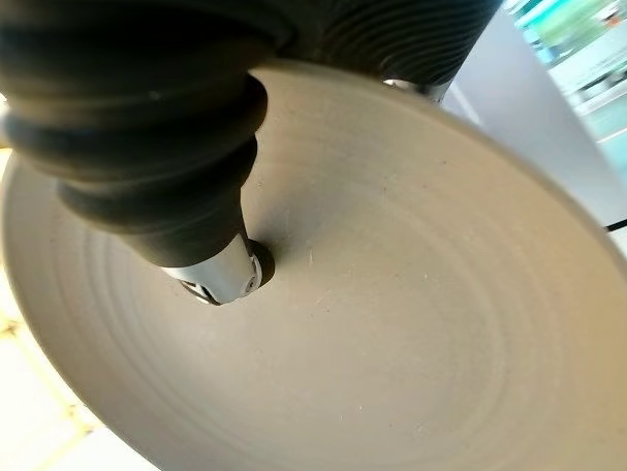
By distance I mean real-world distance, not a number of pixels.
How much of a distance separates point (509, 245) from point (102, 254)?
129mm

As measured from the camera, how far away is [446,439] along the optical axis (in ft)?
0.398

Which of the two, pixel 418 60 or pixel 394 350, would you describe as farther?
pixel 394 350

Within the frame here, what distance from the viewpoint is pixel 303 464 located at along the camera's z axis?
15.1 cm

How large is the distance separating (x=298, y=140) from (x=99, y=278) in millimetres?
95

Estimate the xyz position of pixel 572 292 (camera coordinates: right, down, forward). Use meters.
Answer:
(0.059, 0.013, 0.076)

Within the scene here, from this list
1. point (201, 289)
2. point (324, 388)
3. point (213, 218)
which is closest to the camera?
point (213, 218)

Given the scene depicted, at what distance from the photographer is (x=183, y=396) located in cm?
15.7

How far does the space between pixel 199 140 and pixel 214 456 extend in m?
0.170

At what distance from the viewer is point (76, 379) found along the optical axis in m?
0.144

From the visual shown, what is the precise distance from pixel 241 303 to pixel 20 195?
0.273 feet

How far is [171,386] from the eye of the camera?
6.11 inches

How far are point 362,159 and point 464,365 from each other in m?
0.075

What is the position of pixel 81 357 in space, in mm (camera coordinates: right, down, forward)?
(-104, 55, 139)

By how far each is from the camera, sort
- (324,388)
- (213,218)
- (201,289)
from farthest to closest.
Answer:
(324,388) > (201,289) > (213,218)

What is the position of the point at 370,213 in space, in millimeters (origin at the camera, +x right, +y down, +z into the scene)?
(16, -6, 96)

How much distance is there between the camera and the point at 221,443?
16.1 cm

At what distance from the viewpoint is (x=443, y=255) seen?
0.303 feet

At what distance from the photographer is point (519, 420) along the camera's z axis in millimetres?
98

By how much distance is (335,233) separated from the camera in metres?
0.106

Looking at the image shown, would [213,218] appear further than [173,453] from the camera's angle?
No

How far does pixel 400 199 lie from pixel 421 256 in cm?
2.0

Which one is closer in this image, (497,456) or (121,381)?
(497,456)
